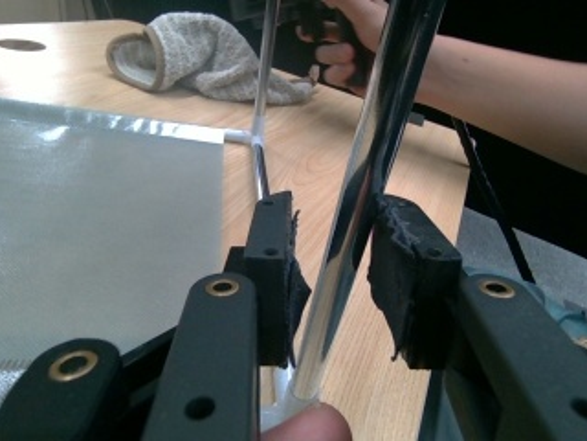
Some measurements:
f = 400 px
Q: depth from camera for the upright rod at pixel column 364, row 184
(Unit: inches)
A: 3.6 in from the camera.
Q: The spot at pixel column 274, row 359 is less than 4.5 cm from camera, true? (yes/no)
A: no
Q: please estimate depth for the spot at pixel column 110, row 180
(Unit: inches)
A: Looks like 10.7 in.
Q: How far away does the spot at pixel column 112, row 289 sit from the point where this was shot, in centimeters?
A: 19.5 cm from the camera.
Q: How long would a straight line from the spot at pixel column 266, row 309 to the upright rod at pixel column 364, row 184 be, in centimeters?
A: About 3.6 cm.
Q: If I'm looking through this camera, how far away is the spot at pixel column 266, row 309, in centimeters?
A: Close to 8.0 cm.
